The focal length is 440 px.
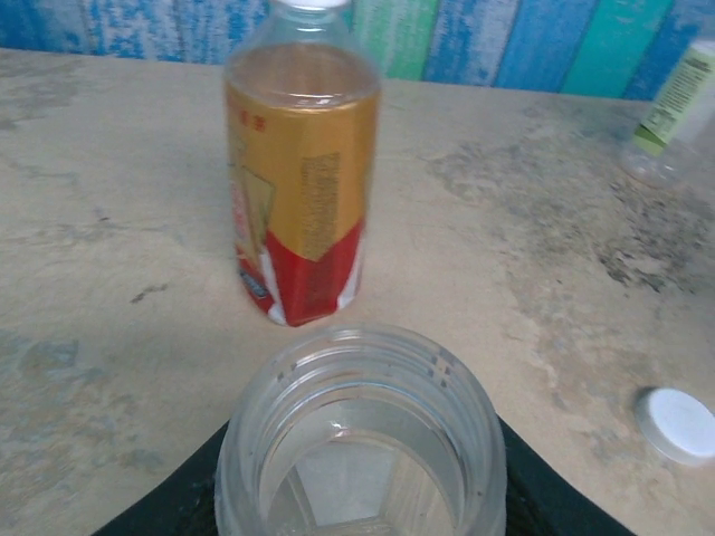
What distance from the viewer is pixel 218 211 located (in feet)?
1.048

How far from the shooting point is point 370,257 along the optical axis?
1.008ft

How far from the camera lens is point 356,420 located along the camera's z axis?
10.2 cm

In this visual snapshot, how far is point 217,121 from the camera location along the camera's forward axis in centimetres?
40.7

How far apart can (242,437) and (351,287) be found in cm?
17.6

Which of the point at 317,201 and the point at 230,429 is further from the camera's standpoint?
the point at 317,201

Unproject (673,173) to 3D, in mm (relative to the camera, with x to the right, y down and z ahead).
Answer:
(309, -93, 424)

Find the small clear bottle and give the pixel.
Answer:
(360,447)

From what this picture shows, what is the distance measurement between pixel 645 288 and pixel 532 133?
222 millimetres

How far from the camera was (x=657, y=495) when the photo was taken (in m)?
0.217

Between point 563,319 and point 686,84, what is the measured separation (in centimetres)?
25.3

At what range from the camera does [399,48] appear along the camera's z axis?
0.518 metres

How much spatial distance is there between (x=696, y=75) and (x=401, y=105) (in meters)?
0.263

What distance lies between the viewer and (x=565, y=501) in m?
0.058

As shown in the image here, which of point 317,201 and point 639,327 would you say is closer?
point 317,201

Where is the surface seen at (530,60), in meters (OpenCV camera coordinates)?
(0.215, -0.262, 0.545)

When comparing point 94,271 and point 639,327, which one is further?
point 639,327

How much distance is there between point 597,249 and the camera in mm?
347
